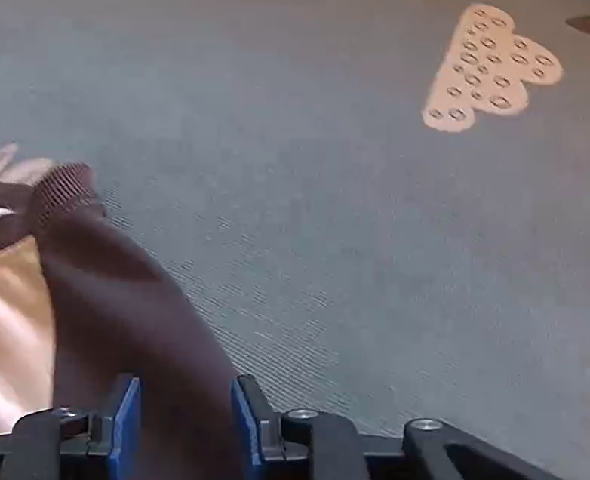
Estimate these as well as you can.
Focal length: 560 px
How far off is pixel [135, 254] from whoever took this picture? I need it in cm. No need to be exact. Pixel [135, 254] appears at a camera distance of 22 centimeters.
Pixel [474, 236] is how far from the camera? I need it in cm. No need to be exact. The z-distance from the camera to pixel [474, 236] is 24 centimeters.
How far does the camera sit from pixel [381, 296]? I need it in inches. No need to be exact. Pixel [381, 296] sits 9 inches from the camera.
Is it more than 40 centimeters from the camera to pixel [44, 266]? no
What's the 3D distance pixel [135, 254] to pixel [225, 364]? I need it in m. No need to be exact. Measured point to point, pixel [135, 254] and pixel [225, 364] are 0.06 meters apart.
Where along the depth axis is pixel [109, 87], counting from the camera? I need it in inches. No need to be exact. From the lens, pixel [109, 87] is about 13 inches away.
